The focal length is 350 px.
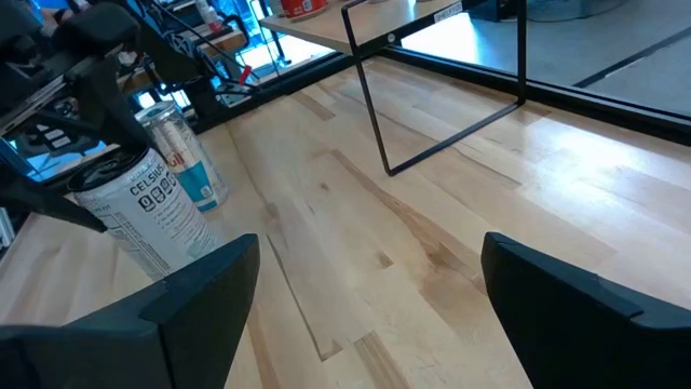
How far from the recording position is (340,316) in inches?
10.81

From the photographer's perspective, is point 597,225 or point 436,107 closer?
point 597,225

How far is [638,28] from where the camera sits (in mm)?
1697

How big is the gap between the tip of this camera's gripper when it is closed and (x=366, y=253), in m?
0.21

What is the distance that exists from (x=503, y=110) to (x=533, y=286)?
396mm

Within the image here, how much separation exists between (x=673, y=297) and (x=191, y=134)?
17.77 inches

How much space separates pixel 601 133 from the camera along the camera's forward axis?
0.35 metres

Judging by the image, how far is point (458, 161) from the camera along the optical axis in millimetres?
382

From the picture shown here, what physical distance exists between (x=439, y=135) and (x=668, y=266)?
0.26 metres

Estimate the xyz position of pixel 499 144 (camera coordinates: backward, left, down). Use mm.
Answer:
(-385, -173, -56)

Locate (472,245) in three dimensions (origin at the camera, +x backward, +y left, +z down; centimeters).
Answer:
(-29.1, -10.8, 4.2)

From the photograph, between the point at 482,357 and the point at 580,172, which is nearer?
the point at 482,357

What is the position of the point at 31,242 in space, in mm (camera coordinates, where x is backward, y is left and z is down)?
(-538, 482, 74)

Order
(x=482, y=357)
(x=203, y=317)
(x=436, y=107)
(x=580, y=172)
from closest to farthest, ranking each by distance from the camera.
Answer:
(x=203, y=317), (x=482, y=357), (x=580, y=172), (x=436, y=107)

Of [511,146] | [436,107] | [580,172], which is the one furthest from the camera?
[436,107]

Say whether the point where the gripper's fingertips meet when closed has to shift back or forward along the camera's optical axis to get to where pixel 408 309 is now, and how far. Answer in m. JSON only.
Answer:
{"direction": "forward", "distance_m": 0.153}

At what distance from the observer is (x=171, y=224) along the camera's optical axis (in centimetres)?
25.5

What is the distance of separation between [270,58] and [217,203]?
1.375ft

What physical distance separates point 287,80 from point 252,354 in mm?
581

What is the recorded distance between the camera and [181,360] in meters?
0.06

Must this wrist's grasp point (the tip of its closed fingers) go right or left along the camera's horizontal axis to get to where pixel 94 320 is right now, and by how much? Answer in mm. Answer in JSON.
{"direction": "left", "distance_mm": 50}

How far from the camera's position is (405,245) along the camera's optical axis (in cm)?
31.2

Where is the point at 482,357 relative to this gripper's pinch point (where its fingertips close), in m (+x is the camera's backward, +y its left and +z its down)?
(-0.112, -0.078, 0.085)

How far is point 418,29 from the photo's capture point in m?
0.32

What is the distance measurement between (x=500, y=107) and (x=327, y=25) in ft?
0.78

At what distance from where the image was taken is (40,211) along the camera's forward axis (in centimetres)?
21.0

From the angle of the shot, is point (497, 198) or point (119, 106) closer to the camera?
point (119, 106)
